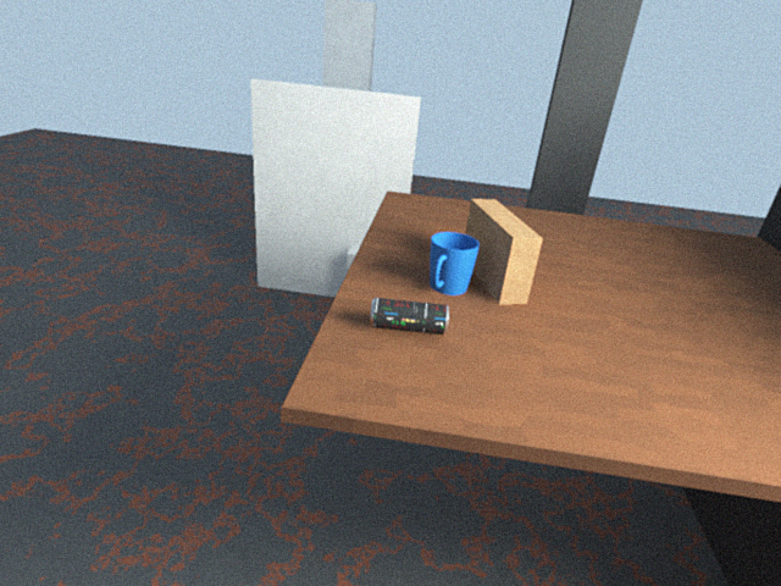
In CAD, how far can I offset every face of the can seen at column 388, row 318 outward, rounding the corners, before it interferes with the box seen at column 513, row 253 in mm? 156 millimeters
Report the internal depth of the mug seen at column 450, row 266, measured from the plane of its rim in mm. 98 millimeters
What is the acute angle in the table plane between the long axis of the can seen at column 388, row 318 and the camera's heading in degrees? 90 deg
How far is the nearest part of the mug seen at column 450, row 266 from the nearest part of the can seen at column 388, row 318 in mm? 92 millimeters
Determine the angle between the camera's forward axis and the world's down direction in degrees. 62 deg
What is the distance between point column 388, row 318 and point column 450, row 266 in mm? 204 millimeters
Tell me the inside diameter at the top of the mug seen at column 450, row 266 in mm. 92 millimeters
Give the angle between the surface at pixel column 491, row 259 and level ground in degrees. 90 deg
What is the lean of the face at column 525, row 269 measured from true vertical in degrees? 0 deg
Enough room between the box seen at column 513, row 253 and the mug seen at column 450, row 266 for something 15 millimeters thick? yep
